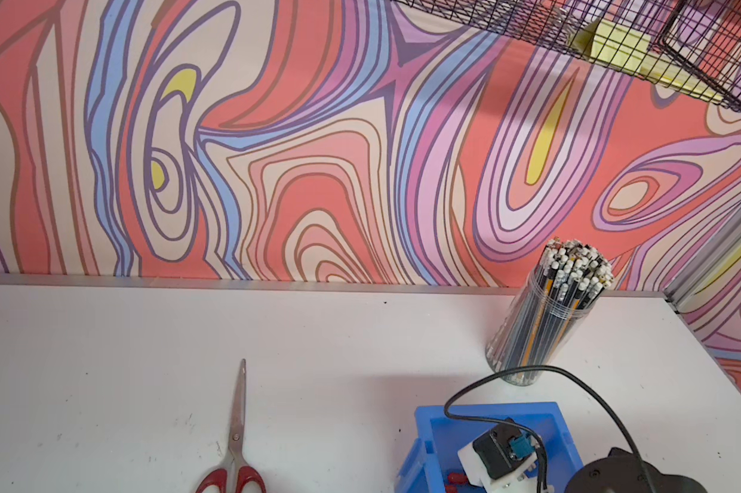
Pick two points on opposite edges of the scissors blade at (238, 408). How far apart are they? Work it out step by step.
Physical size ≈ 10.1 cm
Edge pixels: (235, 452), (242, 359)
Size in the image = √((242 − 235)² + (452 − 359)²) = 93 px
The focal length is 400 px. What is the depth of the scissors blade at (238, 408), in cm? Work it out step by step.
Distance = focal length × physical size ÷ size in the image = 400 × 10.1 ÷ 93 = 43.4 cm
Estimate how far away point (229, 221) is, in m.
0.515
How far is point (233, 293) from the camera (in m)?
0.542
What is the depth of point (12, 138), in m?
0.393
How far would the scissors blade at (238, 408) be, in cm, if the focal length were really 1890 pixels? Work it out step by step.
Distance = focal length × physical size ÷ size in the image = 1890 × 10.1 ÷ 93 = 205.3 cm
